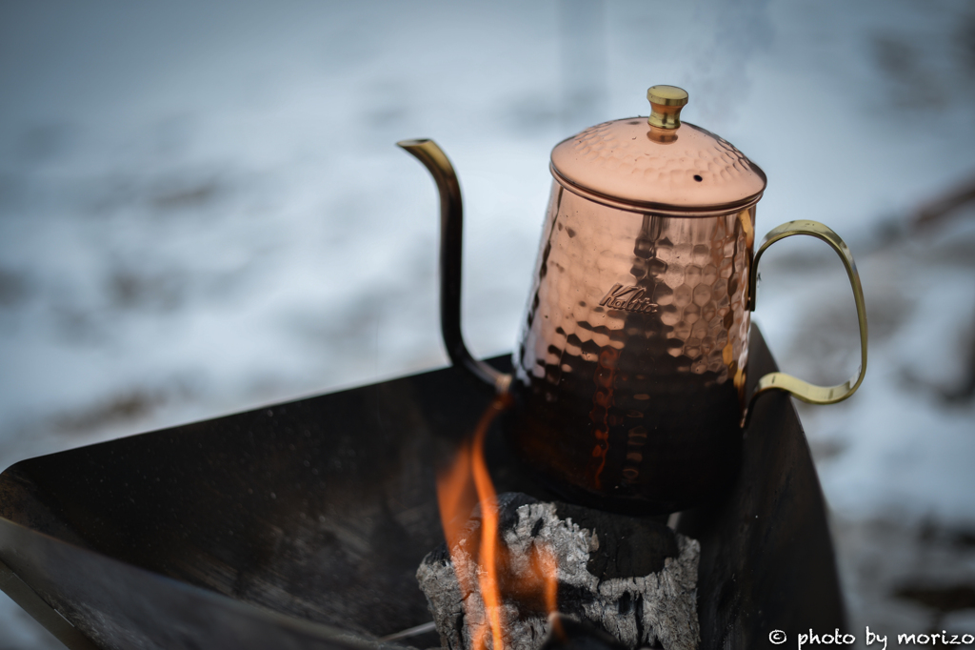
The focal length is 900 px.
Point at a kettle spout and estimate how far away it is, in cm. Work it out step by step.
Pixel: (451, 261)
Opposite edges: (428, 140), (498, 393)
Apparent size = sqrt((498 - 428)^2 + (393 - 140)^2) = 263 px
Real size ≈ 11.8 cm
Depth = focal length * real size / apparent size = 900 * 11.8 / 263 = 40.4 cm
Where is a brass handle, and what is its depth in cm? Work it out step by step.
Pixel: (861, 315)
Opposite edges: (806, 221), (818, 403)
Apparent size = sqrt((818 - 806)^2 + (403 - 221)^2) = 182 px
Real size ≈ 7.3 cm
Depth = focal length * real size / apparent size = 900 * 7.3 / 182 = 36.1 cm
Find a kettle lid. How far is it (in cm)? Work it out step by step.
Pixel: (658, 162)
Opposite edges: (553, 151), (764, 175)
Apparent size = sqrt((764 - 553)^2 + (175 - 151)^2) = 212 px
Real size ≈ 7.9 cm
Depth = focal length * real size / apparent size = 900 * 7.9 / 212 = 33.5 cm
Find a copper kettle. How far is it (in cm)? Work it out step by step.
Pixel: (637, 313)
Opposite edges: (633, 512), (648, 90)
Apparent size = sqrt((648 - 633)^2 + (512 - 90)^2) = 422 px
Real size ≈ 16.4 cm
Depth = focal length * real size / apparent size = 900 * 16.4 / 422 = 35.0 cm
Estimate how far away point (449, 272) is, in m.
0.409
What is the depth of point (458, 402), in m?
0.473
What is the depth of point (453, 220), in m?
0.399
